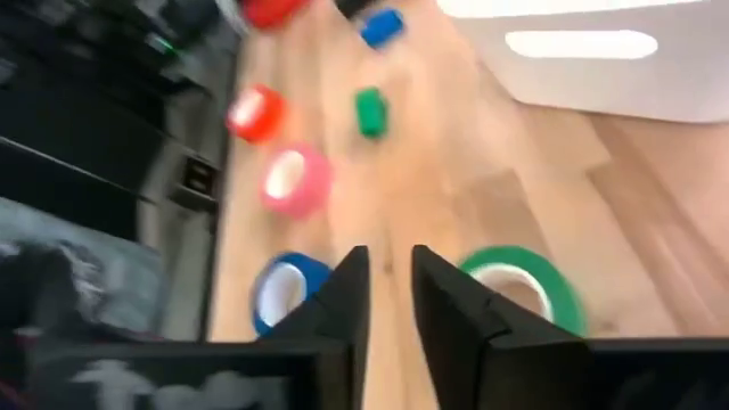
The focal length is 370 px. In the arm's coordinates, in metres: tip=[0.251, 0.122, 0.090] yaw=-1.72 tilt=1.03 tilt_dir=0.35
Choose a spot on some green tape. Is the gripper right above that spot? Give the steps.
Green tape: at (497, 256)
Spot straight below the gripper: (514, 323)
Error right in the image ≈ 0.004 m
Error up in the image ≈ 0.027 m
Image right, in the arm's axes = (cos(yaw), sin(yaw)) = (cos(-1.72), sin(-1.72)) = (-0.149, -0.989)
Image up, in the arm's axes = (-sin(yaw), cos(yaw)) = (0.989, -0.149)
Move = error right × image right + error up × image up = 0.004 × (-0.149, -0.989) + 0.027 × (0.989, -0.149) = (0.026, -0.008) m
New position = tip + move = (0.251, 0.122) + (0.026, -0.008) = (0.277, 0.114) m
Length of the move = √(0.026² + (-0.008)²) = 0.027 m
Lined up (within 0.02 m)? 0.027 ≥ 0.02, so no
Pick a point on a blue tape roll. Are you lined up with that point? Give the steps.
Blue tape roll: at (294, 275)
Spot straight below the gripper: (514, 323)
Error right in the image ≈ -0.134 m
Error up in the image ≈ 0.045 m
Image right, in the arm's axes = (cos(yaw), sin(yaw)) = (cos(-1.72), sin(-1.72)) = (-0.149, -0.989)
Image up, in the arm's axes = (-sin(yaw), cos(yaw)) = (0.989, -0.149)
Move = error right × image right + error up × image up = -0.134 × (-0.149, -0.989) + 0.045 × (0.989, -0.149) = (0.064, 0.126) m
New position = tip + move = (0.251, 0.122) + (0.064, 0.126) = (0.315, 0.248) m
Length of the move = √(0.064² + 0.126²) = 0.141 m
Lined up (within 0.02 m)? 0.141 ≥ 0.02, so no
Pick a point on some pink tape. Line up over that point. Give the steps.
Pink tape: at (297, 177)
Spot straight below the gripper: (514, 323)
Error right in the image ≈ -0.142 m
Error up in the image ≈ 0.127 m
Image right, in the arm's axes = (cos(yaw), sin(yaw)) = (cos(-1.72), sin(-1.72)) = (-0.149, -0.989)
Image up, in the arm's axes = (-sin(yaw), cos(yaw)) = (0.989, -0.149)
Move = error right × image right + error up × image up = -0.142 × (-0.149, -0.989) + 0.127 × (0.989, -0.149) = (0.147, 0.122) m
New position = tip + move = (0.251, 0.122) + (0.147, 0.122) = (0.398, 0.244) m
Length of the move = √(0.147² + 0.122²) = 0.191 m
Lined up already (within 0.02 m)? 0.191 ≥ 0.02, so no
